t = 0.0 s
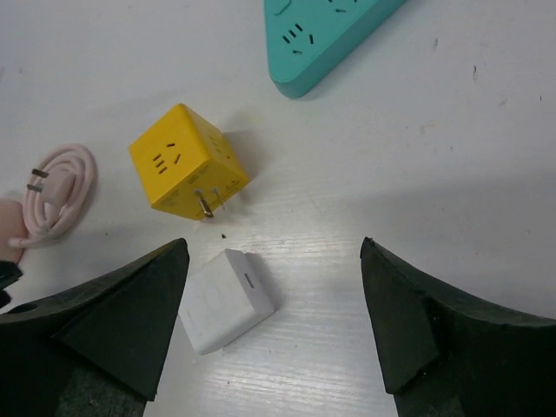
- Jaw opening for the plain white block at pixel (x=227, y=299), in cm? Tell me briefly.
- About 6.2 centimetres, judging by the image.
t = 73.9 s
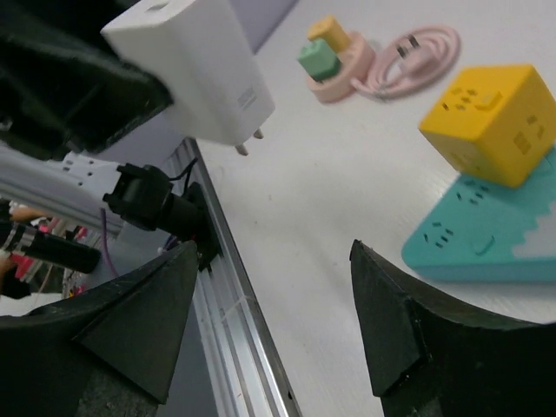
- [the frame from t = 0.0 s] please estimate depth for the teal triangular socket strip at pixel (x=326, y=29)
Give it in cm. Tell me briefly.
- I'd say 24.7 centimetres.
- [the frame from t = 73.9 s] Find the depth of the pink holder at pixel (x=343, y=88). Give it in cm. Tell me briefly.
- It's roughly 46.1 centimetres from the lens.
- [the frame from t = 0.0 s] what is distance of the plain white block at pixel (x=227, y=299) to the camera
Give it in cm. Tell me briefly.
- Roughly 23.3 centimetres from the viewpoint.
